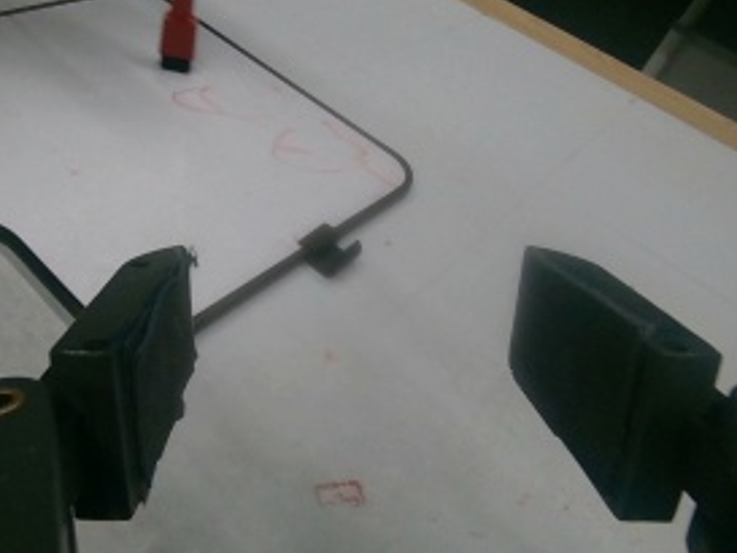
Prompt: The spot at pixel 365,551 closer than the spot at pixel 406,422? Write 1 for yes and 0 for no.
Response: 1

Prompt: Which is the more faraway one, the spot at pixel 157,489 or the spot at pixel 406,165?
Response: spot at pixel 406,165

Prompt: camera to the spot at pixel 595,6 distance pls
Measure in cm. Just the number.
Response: 157.9

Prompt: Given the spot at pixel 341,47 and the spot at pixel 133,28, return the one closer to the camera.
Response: spot at pixel 133,28

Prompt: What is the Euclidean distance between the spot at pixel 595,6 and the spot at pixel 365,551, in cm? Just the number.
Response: 172.2

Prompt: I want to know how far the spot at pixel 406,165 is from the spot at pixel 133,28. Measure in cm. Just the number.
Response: 16.0

